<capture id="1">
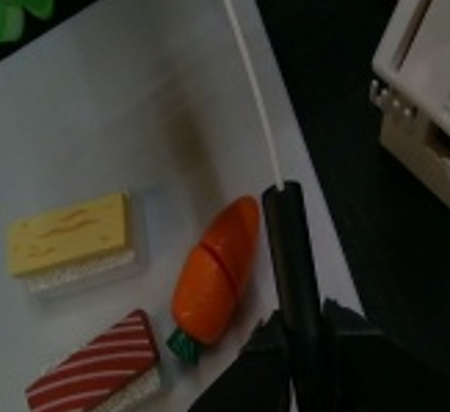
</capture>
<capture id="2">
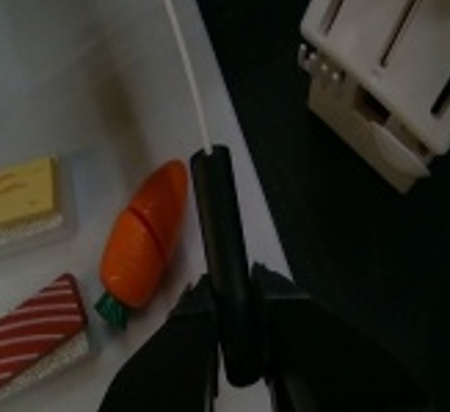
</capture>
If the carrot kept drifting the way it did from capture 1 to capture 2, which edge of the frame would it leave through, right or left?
left
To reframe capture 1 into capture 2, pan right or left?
right
